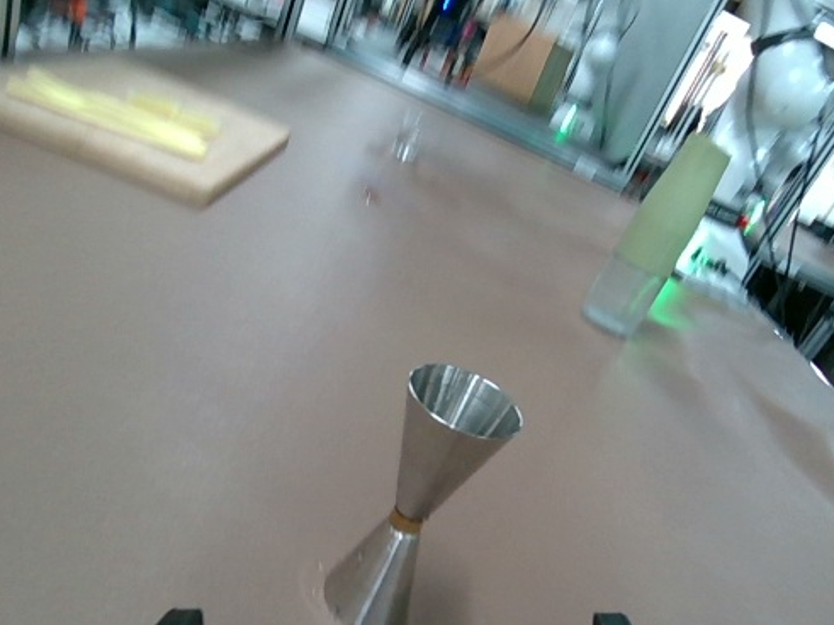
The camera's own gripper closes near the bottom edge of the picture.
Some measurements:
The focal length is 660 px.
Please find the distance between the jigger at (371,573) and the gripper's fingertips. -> Around 13.0 cm
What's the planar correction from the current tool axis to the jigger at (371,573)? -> Left: 2.1 cm, then down: 3.6 cm
